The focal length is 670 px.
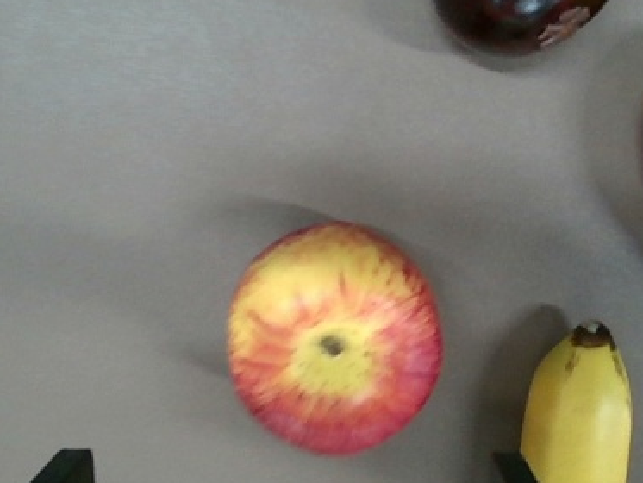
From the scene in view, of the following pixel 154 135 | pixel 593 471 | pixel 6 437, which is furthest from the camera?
pixel 6 437

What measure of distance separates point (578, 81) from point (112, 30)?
6.97 inches

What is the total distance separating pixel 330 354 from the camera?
0.207m

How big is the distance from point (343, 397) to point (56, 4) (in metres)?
0.179

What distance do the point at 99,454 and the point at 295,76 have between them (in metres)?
0.174

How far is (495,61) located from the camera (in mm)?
250

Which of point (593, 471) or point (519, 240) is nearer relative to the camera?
point (593, 471)

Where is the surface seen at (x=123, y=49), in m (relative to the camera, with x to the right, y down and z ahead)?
(-0.075, -0.073, 0.252)

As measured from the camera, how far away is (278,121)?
0.256 m

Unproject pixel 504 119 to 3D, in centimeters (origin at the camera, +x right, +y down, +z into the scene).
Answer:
(7.0, -4.7, 25.4)

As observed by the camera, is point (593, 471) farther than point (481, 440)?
No

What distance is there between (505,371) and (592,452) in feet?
0.153

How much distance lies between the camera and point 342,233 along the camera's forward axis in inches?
8.65

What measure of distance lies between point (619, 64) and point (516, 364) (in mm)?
123

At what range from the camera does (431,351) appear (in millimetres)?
211

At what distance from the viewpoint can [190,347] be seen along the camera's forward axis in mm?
271

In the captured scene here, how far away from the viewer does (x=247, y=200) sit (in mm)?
261

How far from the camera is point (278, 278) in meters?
0.208

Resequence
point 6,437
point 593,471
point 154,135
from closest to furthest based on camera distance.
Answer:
1. point 593,471
2. point 154,135
3. point 6,437

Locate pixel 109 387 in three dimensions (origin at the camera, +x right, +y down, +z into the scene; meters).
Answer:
(-0.086, 0.059, 0.274)

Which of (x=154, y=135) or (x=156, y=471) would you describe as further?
(x=156, y=471)

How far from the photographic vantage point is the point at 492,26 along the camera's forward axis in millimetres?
210

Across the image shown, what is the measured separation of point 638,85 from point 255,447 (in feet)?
0.684
